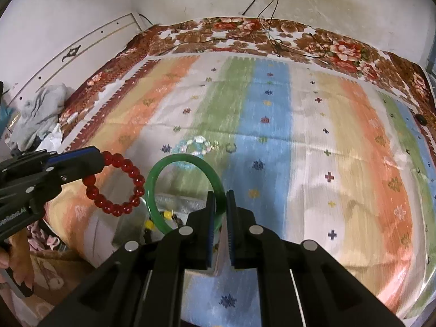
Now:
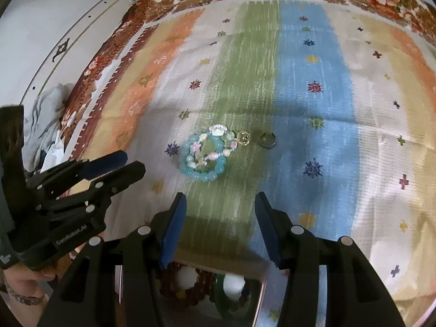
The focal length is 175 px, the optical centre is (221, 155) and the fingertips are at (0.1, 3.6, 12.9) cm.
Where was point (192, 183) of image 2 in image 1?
[178, 170]
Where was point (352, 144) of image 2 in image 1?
[286, 153]
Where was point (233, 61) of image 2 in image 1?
[214, 99]
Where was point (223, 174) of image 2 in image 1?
[200, 165]
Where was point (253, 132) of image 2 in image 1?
[222, 143]
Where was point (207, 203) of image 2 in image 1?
[188, 182]
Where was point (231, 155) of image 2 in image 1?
[206, 154]
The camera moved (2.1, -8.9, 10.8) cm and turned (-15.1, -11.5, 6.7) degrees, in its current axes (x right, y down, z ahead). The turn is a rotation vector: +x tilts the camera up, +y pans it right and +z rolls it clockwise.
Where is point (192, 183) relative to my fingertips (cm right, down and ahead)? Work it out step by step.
In image 1: (178, 170)
Lens distortion: small
Without the rotation = (178, 170) rotated by (15.1, 11.5, -6.7) degrees = (213, 127)
Parallax in y = 127 - 183 = -56 px
Pixels from centre = 127 - 155 = -28 px
Depth = (focal length * move down - pixels from centre * move ahead) / parallax = (175 * (-8.9) - (-28) * 10.8) / (-56) = (-1557.5 - (-302.4)) / (-56) = -1255.1 / (-56) = 22.4 cm
Right of the camera: about -3.8 cm
Down from the camera: about 3.8 cm
Offset = (right, down, depth) - fingertips = (-3.8, 3.8, 22.4) - (0.1, 3.6, 12.9) = (-3.9, 0.2, 9.5) cm
If I closed now, would that point be between the fingertips? no
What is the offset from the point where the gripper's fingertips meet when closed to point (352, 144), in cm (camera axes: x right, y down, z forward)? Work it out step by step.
In image 1: (286, 153)
Lens distortion: significant, but it mostly cancels in the depth
Without the rotation = (286, 153) rotated by (15.1, 11.5, -6.7) degrees = (331, 92)
Parallax in y = 92 - 144 = -52 px
Pixels from centre = 92 - 155 = -63 px
Depth = (focal length * move down - pixels from centre * move ahead) / parallax = (175 * (-8.9) - (-63) * 10.8) / (-52) = (-1557.5 - (-680.4)) / (-52) = -877.1 / (-52) = 16.9 cm
Right of the camera: about 16.0 cm
Down from the camera: about -1.2 cm
Offset = (right, down, depth) - fingertips = (16.0, -1.2, 16.9) - (0.1, 3.6, 12.9) = (15.9, -4.8, 4.0) cm
If I closed now, would that point be between the fingertips? no
